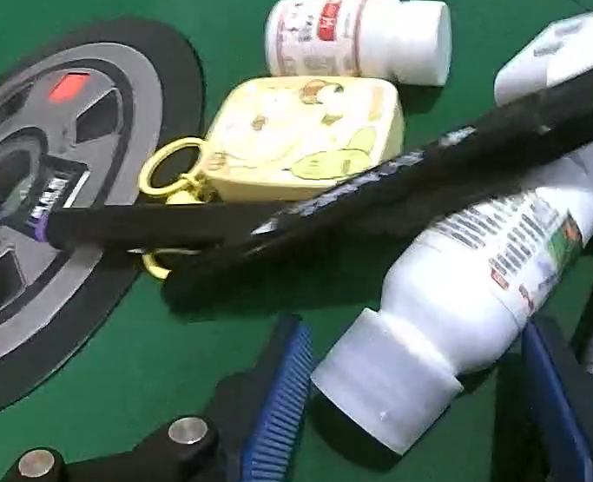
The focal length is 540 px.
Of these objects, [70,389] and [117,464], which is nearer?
[117,464]

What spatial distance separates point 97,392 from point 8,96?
0.702 ft

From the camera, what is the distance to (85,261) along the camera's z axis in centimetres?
19.2

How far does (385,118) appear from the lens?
160mm

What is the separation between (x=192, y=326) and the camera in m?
0.164

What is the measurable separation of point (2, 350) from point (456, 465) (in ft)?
0.556

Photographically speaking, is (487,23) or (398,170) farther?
(487,23)

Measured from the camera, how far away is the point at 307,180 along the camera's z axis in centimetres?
15.9

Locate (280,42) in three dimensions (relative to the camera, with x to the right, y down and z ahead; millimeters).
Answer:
(-8, -70, 180)

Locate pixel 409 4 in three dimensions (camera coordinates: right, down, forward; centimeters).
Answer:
(3.7, -8.1, 16.7)

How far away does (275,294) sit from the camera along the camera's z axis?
0.526 ft

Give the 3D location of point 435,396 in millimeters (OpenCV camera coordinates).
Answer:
(28, 33, 107)

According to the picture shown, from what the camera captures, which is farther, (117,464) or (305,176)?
(305,176)

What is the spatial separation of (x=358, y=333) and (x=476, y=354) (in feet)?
0.085

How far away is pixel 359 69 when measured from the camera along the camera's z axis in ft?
0.564

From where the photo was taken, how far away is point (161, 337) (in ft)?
0.543

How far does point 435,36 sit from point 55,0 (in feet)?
1.047

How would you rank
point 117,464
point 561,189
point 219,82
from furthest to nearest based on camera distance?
point 219,82
point 561,189
point 117,464

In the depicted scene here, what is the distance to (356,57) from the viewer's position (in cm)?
17.1

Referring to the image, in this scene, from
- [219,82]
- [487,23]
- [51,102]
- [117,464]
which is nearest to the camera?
[117,464]

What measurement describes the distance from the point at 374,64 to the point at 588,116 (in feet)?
0.283

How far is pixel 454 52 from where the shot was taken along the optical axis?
0.618 feet

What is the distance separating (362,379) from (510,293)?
37mm
